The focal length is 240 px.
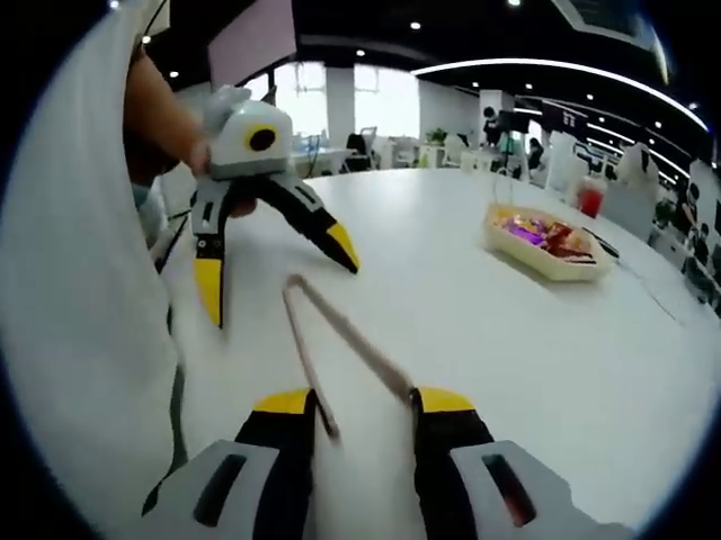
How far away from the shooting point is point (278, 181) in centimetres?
20.7

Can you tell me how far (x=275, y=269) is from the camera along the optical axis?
0.237 meters

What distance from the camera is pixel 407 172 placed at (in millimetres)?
743

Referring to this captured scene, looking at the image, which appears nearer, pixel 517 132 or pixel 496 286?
pixel 496 286

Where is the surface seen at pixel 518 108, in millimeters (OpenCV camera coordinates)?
(4038, -4491, 4055)

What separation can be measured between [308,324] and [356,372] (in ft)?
0.182

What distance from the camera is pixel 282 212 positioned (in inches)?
8.86

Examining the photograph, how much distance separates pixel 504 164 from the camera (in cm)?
312.4

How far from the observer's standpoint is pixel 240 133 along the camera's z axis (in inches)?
5.55

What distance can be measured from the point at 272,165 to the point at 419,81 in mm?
6200

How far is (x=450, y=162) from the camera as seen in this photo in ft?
10.261

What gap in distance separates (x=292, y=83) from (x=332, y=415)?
5.209 metres

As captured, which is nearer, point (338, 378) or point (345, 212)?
point (338, 378)

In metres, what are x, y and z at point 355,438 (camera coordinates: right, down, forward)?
(-0.005, 0.080, 0.101)

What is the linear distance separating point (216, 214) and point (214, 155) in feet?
0.163

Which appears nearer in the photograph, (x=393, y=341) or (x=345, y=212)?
(x=393, y=341)

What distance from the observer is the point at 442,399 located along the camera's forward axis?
0.298 ft
